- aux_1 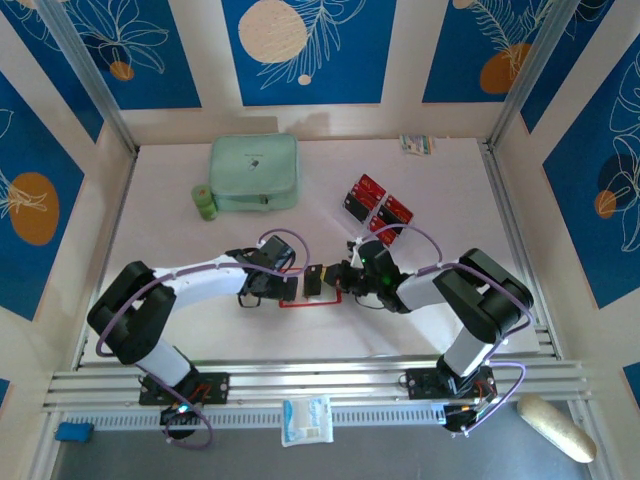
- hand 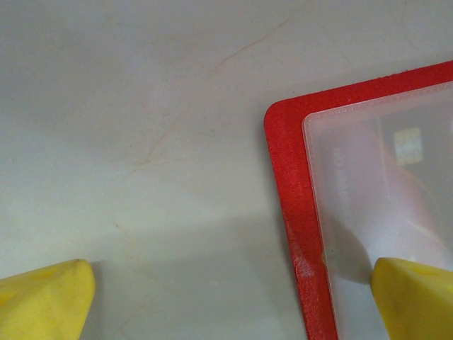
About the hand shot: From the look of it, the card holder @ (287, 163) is 9 cm from the camera.
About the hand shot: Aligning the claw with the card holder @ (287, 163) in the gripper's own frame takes 2 cm right and 3 cm up.
